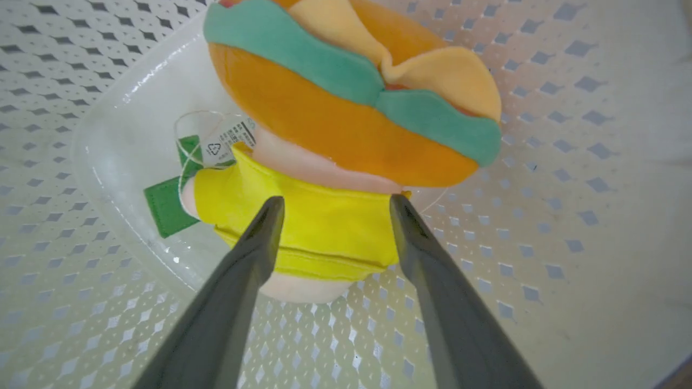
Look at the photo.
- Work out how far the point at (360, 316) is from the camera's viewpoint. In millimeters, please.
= 144
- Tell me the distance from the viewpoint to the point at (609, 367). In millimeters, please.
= 71
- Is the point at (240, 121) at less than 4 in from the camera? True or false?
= False.
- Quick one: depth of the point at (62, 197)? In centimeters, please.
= 16.9
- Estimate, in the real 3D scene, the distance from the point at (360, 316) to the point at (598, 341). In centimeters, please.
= 9.9
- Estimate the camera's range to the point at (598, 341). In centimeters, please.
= 7.6
